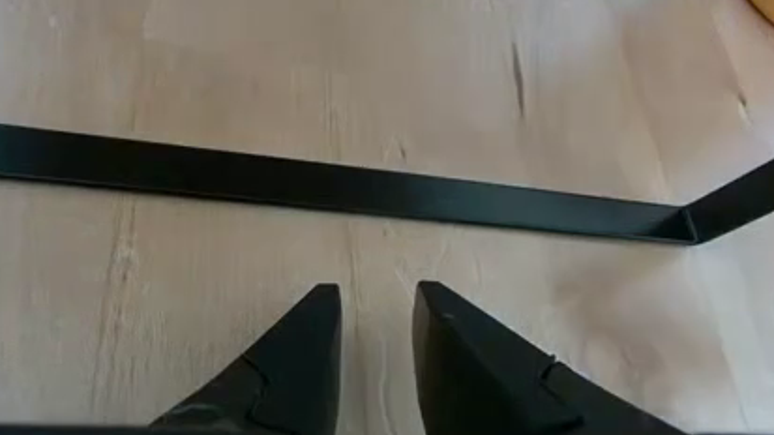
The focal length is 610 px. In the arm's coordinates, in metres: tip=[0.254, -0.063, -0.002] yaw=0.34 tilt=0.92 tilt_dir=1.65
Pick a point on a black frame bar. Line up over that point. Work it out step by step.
Black frame bar: pixel (225, 177)
Where the gripper would land: (356, 331)
Offset right in the picture ≈ -0.029 m
Offset up in the picture ≈ 0.030 m
Picture right, in the arm's axes = (cos(yaw), sin(yaw)) = (cos(0.34), sin(0.34)) = (0.943, 0.333)
Picture up, in the arm's axes = (-sin(yaw), cos(yaw)) = (-0.333, 0.943)
Move = offset right · picture right + offset up · picture up = -0.029 · (0.943, 0.333) + 0.030 · (-0.333, 0.943) = (-0.037, 0.019) m
Goal = tip + move = (0.254, -0.063) + (-0.037, 0.019) = (0.217, -0.044) m
Distance to move = √((-0.037)² + 0.019²) = 0.042 m
Already lined up (within 0.02 m)? 0.042 ≥ 0.02, so no
